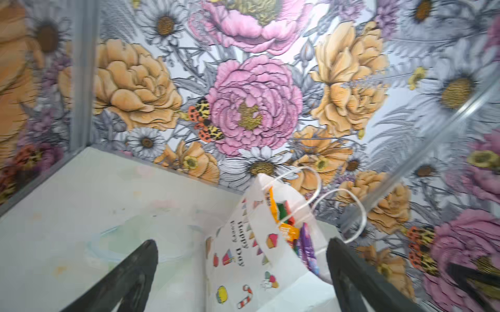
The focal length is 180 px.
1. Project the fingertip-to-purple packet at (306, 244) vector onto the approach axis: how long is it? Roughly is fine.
~17 centimetres
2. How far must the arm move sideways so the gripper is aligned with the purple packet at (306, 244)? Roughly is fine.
right 13 centimetres
